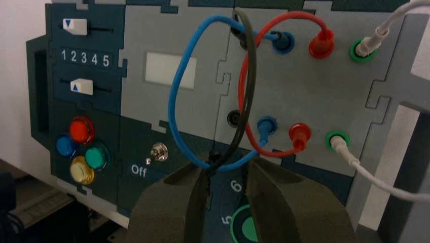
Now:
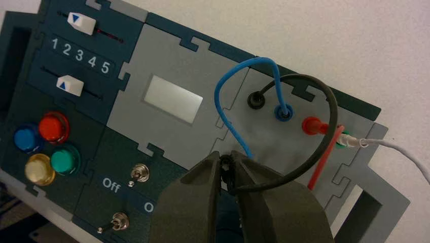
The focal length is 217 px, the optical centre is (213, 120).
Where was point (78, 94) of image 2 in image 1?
[91, 93]
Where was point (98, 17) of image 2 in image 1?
[88, 16]
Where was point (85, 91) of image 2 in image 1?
[96, 88]
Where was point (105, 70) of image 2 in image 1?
[106, 63]
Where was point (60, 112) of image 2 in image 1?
[83, 115]
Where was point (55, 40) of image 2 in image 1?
[63, 52]
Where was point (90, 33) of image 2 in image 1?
[85, 33]
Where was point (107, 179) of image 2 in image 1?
[134, 166]
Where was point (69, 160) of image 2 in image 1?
[100, 155]
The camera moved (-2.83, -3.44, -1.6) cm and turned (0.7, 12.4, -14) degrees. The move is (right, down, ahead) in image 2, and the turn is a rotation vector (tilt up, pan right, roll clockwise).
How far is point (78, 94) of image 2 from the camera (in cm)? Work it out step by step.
Match in image 1: (91, 93)
Lens distortion: small
With the camera's turn undone = (91, 93) rotated by (-0.7, -12.4, 14) degrees = (33, 52)
Parallax in x = 33 − 78 = -45 px
Pixels from centre = 33 − 213 = -180 px
Depth = (focal length × move right − pixels from centre × move ahead) ÷ parallax = (217 × (-2.83) − (-180) × (-1.6)) ÷ (-45) = (-614.11 − 288) ÷ (-45) = -902.11 ÷ (-45) = 20.0 cm
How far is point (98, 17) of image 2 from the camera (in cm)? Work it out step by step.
Match in image 1: (88, 16)
Lens distortion: small
With the camera's turn undone = (88, 16) rotated by (-0.7, -12.4, 14) degrees = (53, -34)
Parallax in y = -34 − 17 = -51 px
Pixels from centre = -34 − 120 = -154 px
Depth = (focal length × move down − pixels from centre × move ahead) ÷ parallax = (217 × (-3.44) − (-154) × (-1.6)) ÷ (-51) = (-746.48 − 246.4) ÷ (-51) = -992.88 ÷ (-51) = 19.5 cm
